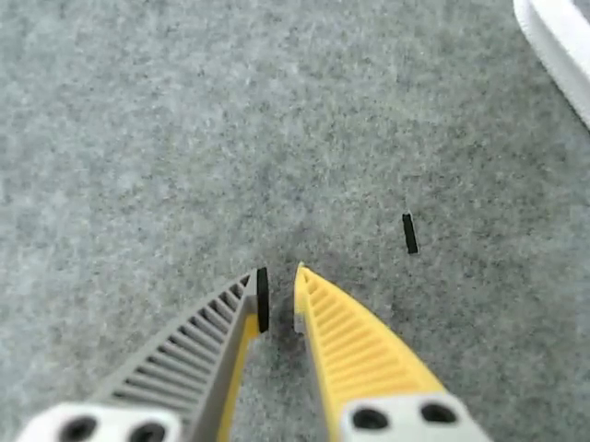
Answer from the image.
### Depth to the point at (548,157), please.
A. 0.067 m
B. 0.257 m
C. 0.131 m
C. 0.131 m

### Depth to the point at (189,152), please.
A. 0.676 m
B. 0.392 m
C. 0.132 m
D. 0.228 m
C. 0.132 m

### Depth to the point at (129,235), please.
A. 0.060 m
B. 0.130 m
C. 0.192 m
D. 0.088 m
B. 0.130 m

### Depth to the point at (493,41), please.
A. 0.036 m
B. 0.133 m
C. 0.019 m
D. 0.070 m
B. 0.133 m

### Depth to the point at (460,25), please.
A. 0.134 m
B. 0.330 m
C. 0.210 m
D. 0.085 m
A. 0.134 m

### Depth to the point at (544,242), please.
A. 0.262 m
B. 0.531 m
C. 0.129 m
C. 0.129 m

